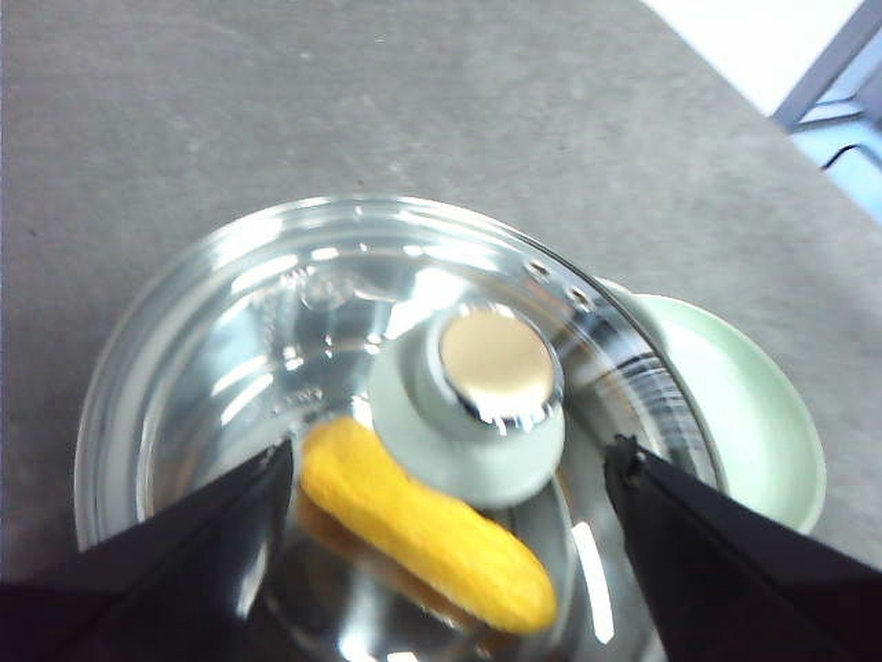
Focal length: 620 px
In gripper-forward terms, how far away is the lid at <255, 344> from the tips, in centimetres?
Estimated 14.3 cm.
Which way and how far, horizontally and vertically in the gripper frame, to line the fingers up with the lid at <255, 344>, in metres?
The gripper should go 0.086 m left and 0.030 m down.
